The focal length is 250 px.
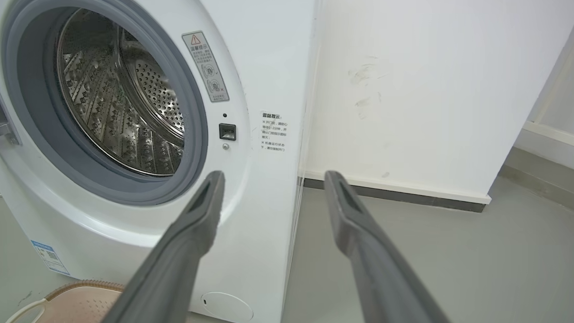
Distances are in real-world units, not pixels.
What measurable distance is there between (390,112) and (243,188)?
680mm

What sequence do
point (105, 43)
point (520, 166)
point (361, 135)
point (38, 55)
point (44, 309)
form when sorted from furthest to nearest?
1. point (520, 166)
2. point (361, 135)
3. point (105, 43)
4. point (44, 309)
5. point (38, 55)

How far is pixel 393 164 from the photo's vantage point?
3.123 ft

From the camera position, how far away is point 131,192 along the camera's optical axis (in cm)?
42.7

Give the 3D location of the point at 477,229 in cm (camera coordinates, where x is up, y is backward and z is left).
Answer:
(-23.7, -90.7, -66.4)

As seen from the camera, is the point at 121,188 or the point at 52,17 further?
the point at 121,188

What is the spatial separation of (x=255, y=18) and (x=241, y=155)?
168 millimetres

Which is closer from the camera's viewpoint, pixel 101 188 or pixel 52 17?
pixel 52 17

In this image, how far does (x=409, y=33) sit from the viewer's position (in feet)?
2.442

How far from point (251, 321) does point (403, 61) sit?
2.672 ft

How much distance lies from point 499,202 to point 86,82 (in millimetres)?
1443

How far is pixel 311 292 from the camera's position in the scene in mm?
658

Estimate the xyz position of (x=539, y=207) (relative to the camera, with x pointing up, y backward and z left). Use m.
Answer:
(-0.185, -1.039, -1.020)

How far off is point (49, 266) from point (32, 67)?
0.514 meters

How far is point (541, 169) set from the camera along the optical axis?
45.77 inches

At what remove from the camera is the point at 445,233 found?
0.878m

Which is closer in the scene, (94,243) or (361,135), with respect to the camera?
(94,243)

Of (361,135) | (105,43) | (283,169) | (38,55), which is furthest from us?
(361,135)

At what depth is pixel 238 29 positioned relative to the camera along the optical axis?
253mm

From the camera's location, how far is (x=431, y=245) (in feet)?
2.716

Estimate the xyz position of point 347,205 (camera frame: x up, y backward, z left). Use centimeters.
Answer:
(-1.6, -9.3, -2.2)

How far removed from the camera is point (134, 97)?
29.37 inches

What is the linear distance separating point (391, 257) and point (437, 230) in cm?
97.2
